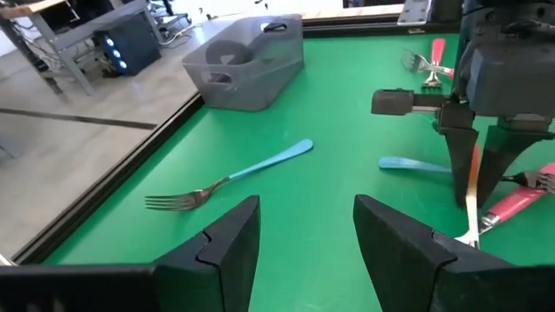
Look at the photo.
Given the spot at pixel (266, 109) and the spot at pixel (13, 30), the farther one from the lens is the spot at pixel (13, 30).
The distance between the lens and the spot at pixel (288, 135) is 15.0 inches.
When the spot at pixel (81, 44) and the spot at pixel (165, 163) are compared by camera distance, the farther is the spot at pixel (81, 44).
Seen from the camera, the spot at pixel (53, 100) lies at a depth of 120.3 inches.
